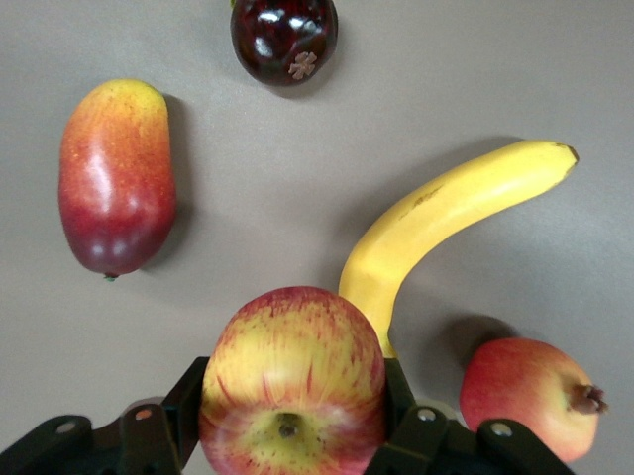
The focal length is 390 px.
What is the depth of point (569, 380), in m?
0.224
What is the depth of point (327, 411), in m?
0.117
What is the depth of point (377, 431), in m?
0.123
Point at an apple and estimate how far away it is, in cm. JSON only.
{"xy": [293, 381], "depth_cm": 11.6}
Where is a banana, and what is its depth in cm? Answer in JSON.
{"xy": [518, 172], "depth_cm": 22.8}
